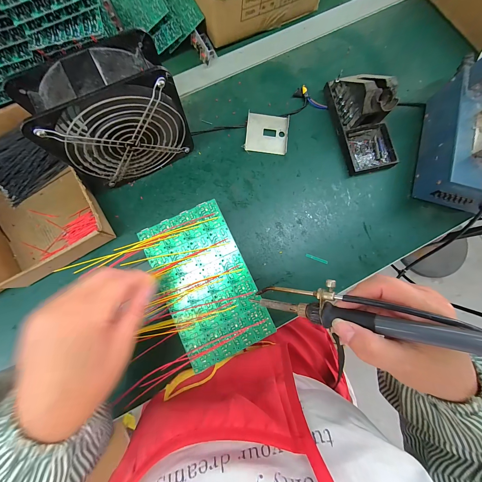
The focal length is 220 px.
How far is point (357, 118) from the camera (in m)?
0.301
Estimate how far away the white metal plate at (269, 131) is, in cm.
35.9
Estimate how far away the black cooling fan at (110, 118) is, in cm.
27.9
